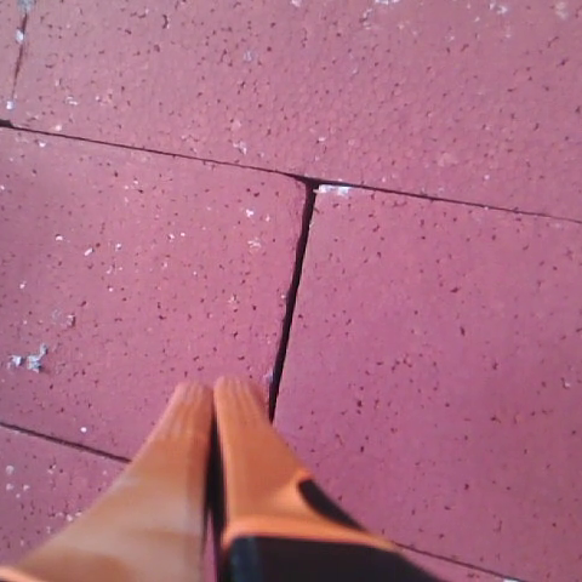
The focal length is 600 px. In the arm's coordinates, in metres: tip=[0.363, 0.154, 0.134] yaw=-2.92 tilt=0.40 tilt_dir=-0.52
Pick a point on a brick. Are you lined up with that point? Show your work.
Brick: pixel (443, 403)
Spot straight below the gripper: (296, 330)
Gap right in the image: about 0.052 m
Gap up in the image: about -0.021 m
Image right, in the arm's axes = (cos(yaw), sin(yaw)) = (cos(-2.92), sin(-2.92)) = (-0.976, -0.220)
Image up, in the arm's axes = (-sin(yaw), cos(yaw)) = (0.220, -0.976)
Move = gap right * image right + gap up * image up = 0.052 * (-0.976, -0.220) + (-0.021) * (0.220, -0.976) = (-0.055, 0.009) m
Goal = tip + move = (0.363, 0.154) + (-0.055, 0.009) = (0.308, 0.163) m
Distance to move = sqrt((-0.055)^2 + 0.009^2) = 0.056 m
Lined up (within 0.02 m)? 0.056 >= 0.02, so no
